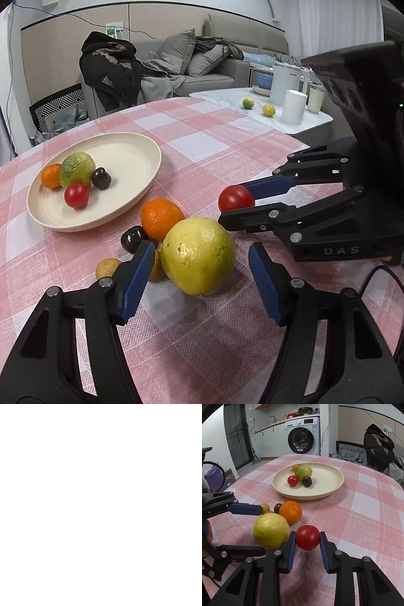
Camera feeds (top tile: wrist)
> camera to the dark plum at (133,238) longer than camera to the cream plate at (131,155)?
nope
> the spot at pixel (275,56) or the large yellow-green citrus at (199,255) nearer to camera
Closer: the large yellow-green citrus at (199,255)
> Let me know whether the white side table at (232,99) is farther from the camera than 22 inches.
yep
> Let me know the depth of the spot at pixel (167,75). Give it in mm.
Depth: 1329 millimeters.
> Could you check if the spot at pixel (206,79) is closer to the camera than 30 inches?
nope
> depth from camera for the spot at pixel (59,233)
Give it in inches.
It's about 8.1 inches away.
